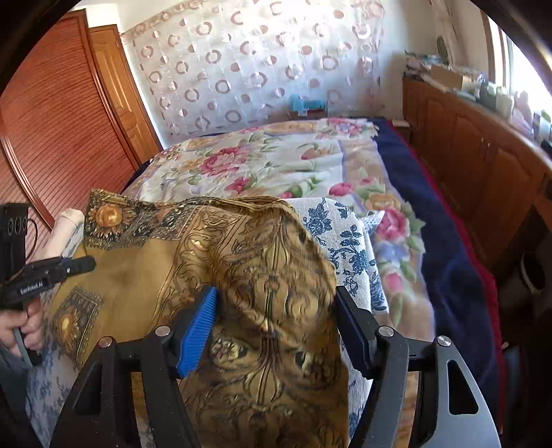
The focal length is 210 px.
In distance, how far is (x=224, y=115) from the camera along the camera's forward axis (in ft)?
5.74

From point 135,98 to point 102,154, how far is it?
1.16 metres

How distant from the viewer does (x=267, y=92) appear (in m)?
1.56

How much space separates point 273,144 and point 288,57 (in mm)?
1030

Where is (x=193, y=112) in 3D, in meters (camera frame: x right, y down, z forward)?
(-0.785, -1.198, 1.724)

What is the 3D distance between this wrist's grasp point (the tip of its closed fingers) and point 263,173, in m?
0.79

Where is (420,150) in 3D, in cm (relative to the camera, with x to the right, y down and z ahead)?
(108.6, -63.2, 121.4)

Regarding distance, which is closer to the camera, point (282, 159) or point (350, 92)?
point (282, 159)

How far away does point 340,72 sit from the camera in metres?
1.32

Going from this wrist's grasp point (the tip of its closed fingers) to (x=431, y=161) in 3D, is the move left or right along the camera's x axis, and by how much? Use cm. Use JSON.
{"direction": "right", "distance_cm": 106.3}

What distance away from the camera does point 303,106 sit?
1.53m

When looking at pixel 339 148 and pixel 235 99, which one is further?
pixel 235 99

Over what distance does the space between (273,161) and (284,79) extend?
113.4 cm

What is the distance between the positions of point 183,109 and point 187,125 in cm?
18.7

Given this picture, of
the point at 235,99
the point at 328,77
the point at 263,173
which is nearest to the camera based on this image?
the point at 263,173

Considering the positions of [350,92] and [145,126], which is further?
[145,126]

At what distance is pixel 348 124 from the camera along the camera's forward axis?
42.87 inches

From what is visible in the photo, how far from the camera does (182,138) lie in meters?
1.94

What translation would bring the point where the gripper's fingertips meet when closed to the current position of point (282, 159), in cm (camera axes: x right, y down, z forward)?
(3.9, -37.8, 78.8)

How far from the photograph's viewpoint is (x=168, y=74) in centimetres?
138.6

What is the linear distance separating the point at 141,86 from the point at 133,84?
0.346 ft

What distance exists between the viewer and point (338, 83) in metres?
1.40

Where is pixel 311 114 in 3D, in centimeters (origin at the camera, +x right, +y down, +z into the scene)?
(30.5, -97.7, 150.4)

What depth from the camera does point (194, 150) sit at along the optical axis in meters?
1.20

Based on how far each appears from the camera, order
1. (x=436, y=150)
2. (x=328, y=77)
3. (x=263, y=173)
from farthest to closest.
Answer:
1. (x=328, y=77)
2. (x=436, y=150)
3. (x=263, y=173)

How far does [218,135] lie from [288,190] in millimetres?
833
